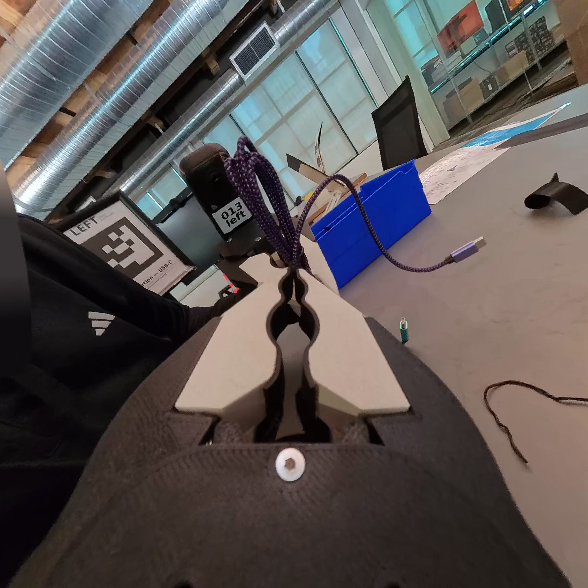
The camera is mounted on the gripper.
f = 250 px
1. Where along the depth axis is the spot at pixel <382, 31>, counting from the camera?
Its depth is about 397.9 centimetres.
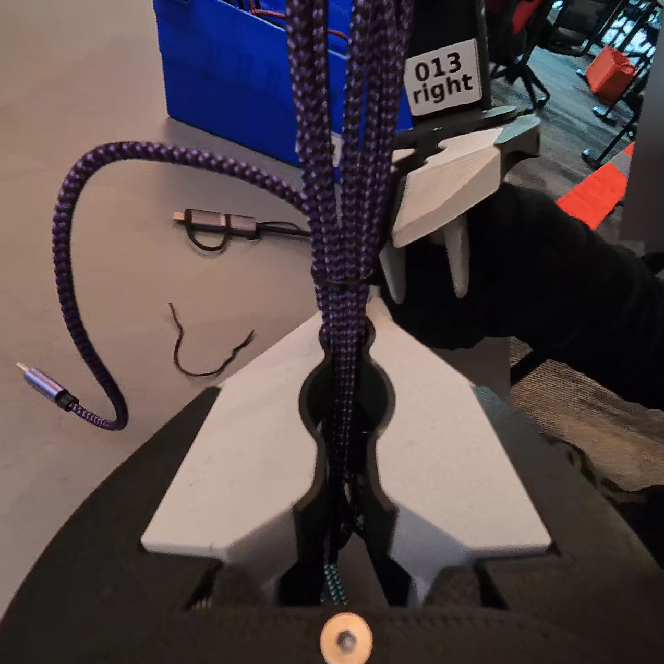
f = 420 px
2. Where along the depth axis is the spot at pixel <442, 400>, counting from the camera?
Its depth is about 9.0 centimetres.
